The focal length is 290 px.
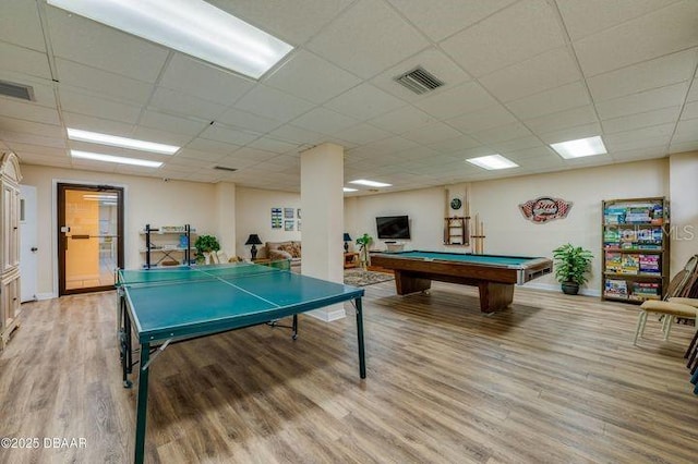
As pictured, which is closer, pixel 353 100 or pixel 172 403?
pixel 172 403

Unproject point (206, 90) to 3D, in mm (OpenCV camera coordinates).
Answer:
(-1274, -1264, 2598)

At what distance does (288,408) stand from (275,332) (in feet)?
5.39

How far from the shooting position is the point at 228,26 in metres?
1.87

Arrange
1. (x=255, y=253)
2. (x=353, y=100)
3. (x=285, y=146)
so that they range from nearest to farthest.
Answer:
(x=353, y=100), (x=285, y=146), (x=255, y=253)

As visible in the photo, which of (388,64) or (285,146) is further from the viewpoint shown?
(285,146)

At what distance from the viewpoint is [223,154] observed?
15.4 ft

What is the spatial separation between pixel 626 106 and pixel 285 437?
424 cm

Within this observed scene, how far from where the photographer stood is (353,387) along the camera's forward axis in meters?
2.38

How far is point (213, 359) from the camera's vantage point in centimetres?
291

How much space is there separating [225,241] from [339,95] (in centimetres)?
584

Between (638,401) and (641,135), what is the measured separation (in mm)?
3441

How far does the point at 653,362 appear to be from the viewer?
2.81m

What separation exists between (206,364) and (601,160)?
684 centimetres

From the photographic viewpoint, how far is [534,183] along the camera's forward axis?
6484mm

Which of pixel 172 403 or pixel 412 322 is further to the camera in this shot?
pixel 412 322

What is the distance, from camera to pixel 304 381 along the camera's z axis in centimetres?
248

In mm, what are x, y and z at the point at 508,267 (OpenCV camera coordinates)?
(2060, 457, 3740)

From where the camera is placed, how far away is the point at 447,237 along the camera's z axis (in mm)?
7965

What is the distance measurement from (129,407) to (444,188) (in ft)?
25.5

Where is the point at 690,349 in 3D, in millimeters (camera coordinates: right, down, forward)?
(3300, 1132, 2801)

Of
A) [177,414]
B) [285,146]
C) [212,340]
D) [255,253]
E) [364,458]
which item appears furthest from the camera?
[255,253]

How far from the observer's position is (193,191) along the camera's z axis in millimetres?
7316
